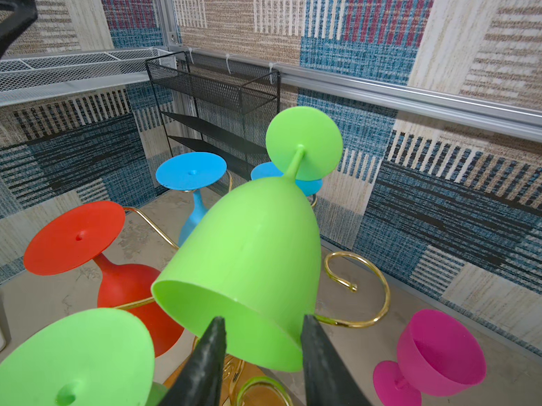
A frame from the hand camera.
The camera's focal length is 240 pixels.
The spot at pixel (12,115) and the spot at pixel (204,281) differ in depth, and the closer of them is the spot at pixel (204,281).
The depth of the spot at pixel (493,125) is 12.9 inches.
The spot at pixel (285,44) has a depth from the camera of 19.5 inches.
The spot at pixel (190,312) has a depth from the camera of 5.7 inches.
As for the spot at pixel (325,119) and the spot at pixel (417,70), the farther away is the spot at pixel (417,70).
The distance separating the spot at pixel (417,70) and the spot at pixel (12,115) is roughly 31.5 inches.
